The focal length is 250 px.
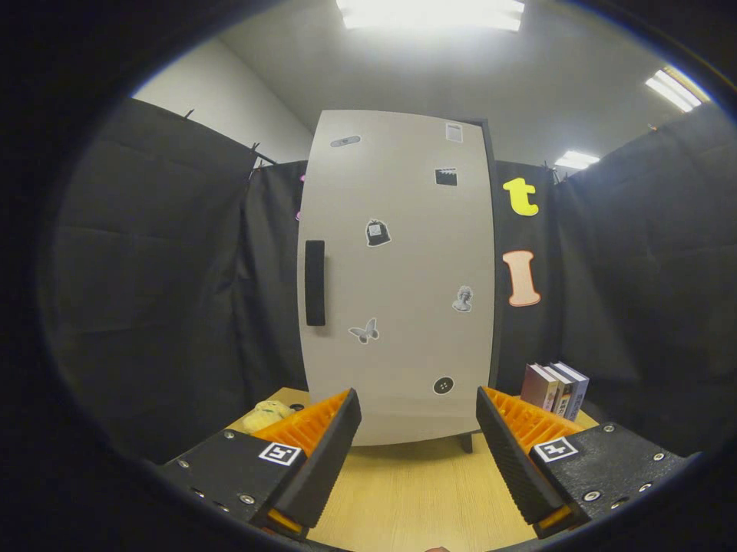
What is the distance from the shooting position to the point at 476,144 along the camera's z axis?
0.391 m

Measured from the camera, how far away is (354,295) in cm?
36.1

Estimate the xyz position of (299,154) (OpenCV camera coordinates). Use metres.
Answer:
(-0.726, -1.329, 2.111)

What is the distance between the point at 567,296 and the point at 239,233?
1708mm

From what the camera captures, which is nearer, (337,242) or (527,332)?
(337,242)

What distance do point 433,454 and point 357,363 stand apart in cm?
41.7

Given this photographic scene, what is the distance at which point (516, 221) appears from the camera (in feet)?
3.724

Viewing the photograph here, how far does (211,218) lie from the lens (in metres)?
1.019

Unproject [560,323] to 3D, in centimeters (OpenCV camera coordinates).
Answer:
(94.9, 27.5, 96.9)

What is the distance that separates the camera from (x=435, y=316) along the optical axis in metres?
0.369

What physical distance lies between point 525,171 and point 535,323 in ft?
3.490

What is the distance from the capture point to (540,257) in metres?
1.065

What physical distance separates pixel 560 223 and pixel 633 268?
590 mm

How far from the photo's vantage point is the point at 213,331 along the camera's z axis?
3.109ft

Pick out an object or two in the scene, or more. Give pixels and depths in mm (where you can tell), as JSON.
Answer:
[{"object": "wooden table", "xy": [414, 491]}, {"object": "yellow plush toy", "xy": [266, 415], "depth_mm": 563}, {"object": "cabinet door", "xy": [399, 276], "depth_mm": 368}]

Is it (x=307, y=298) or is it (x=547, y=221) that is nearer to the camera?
(x=307, y=298)

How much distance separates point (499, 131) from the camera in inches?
79.83

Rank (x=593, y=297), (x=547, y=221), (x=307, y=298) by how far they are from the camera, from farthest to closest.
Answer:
(x=547, y=221) > (x=593, y=297) > (x=307, y=298)
